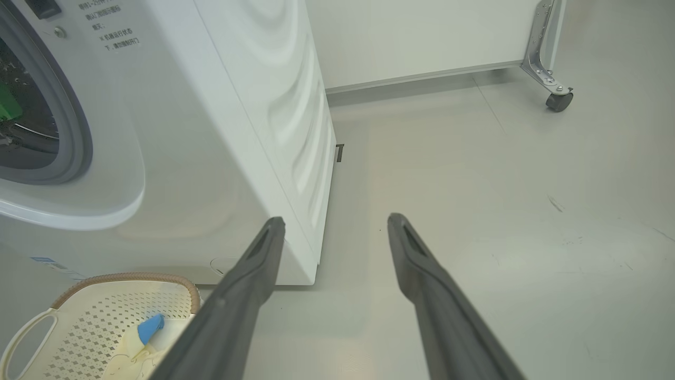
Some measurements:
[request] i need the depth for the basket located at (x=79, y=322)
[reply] 42.5 cm
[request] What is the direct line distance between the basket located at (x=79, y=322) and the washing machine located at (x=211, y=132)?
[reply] 47.4 cm
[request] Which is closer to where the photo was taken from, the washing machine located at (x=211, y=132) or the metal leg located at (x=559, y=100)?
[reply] the washing machine
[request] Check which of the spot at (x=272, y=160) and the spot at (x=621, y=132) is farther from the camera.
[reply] the spot at (x=621, y=132)
